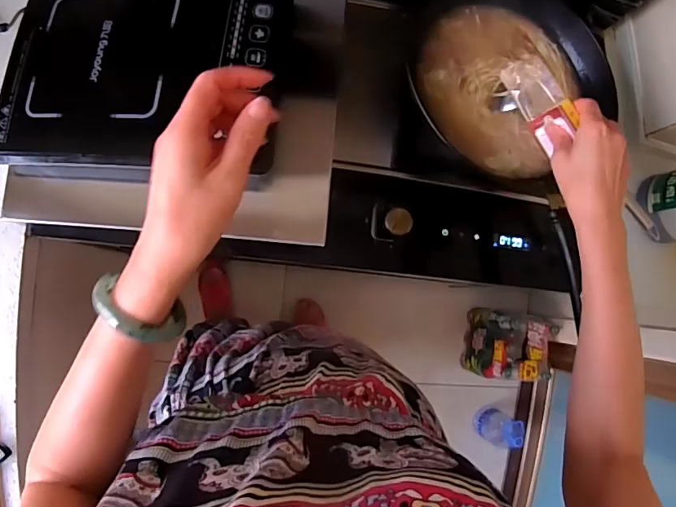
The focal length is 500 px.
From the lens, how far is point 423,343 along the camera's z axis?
177.1 cm

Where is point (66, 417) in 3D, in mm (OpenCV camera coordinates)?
(-191, 113, 303)

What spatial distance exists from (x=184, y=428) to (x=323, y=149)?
38.4 cm

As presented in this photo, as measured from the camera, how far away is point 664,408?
92.7cm

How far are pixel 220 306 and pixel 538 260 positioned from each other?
3.007 ft

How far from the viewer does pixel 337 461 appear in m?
0.322

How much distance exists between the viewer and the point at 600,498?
0.320 meters

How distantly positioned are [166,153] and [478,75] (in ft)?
1.658

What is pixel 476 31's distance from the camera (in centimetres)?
66.0

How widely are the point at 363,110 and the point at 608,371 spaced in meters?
0.516

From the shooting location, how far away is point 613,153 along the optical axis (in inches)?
15.79

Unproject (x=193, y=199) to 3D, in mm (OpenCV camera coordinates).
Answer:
(-85, -32, 288)

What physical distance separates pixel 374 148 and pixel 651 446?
91.6cm

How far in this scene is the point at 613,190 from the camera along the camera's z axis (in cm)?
40.1

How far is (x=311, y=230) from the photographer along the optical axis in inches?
23.44

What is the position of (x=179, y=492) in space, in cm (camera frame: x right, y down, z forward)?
(-9.3, 14.0, 26.1)

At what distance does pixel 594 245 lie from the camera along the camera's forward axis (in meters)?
0.398
